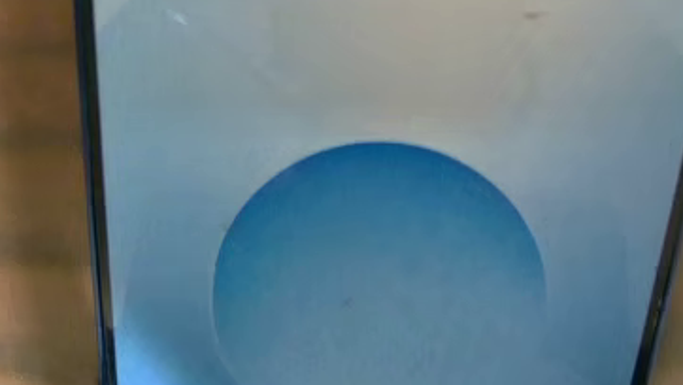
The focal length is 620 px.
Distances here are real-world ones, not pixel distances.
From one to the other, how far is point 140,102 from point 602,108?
5.1 centimetres

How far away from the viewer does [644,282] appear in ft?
0.237

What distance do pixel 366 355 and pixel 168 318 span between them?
0.025 m

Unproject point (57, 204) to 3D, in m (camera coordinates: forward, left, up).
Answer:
(0.087, 0.039, -0.002)

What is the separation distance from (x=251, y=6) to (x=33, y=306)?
0.183 ft

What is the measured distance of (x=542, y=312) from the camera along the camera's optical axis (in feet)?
0.242

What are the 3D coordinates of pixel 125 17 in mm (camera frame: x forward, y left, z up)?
(68, 23, 18)

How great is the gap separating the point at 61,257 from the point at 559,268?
68 mm

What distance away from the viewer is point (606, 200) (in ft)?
0.230

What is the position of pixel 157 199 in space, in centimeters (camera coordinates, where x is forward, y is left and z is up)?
(7.3, 2.1, -0.1)

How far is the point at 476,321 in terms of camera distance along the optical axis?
7.4 cm

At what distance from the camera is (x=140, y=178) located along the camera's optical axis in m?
0.072

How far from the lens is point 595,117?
6.8cm

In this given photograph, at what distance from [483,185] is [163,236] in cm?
3.8

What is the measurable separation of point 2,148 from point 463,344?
0.066 m

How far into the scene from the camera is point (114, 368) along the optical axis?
0.078 m

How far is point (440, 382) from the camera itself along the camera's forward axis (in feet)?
0.251

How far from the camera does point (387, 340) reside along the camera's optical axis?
0.076m
